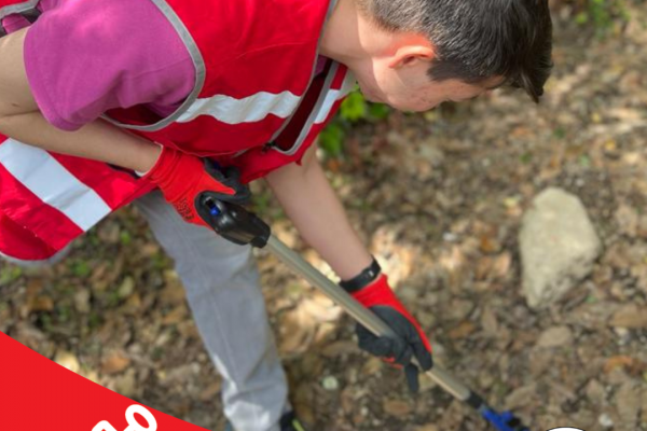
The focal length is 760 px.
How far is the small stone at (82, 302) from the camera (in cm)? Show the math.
Opposite edges: (81, 287), (81, 313)
Actual size: about 10.7 cm
Apparent size = 313 - 287 = 26 px
Depth = focal length * actual size / apparent size = 760 * 10.7 / 26 = 312.8 cm
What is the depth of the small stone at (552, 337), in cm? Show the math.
Opposite edges: (537, 341), (571, 335)
Actual size: about 14.0 cm
Apparent size = sqrt((571 - 537)^2 + (341 - 335)^2) = 35 px
Depth = focal length * actual size / apparent size = 760 * 14.0 / 35 = 304.0 cm
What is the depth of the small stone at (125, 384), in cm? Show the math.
Opposite edges: (130, 367), (130, 397)
Actual size: about 11.7 cm
Apparent size = 397 - 367 = 30 px
Depth = focal length * actual size / apparent size = 760 * 11.7 / 30 = 296.4 cm
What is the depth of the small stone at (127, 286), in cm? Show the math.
Opposite edges: (131, 276), (120, 297)
Actual size: about 10.1 cm
Apparent size = sqrt((131 - 120)^2 + (297 - 276)^2) = 24 px
Depth = focal length * actual size / apparent size = 760 * 10.1 / 24 = 319.8 cm
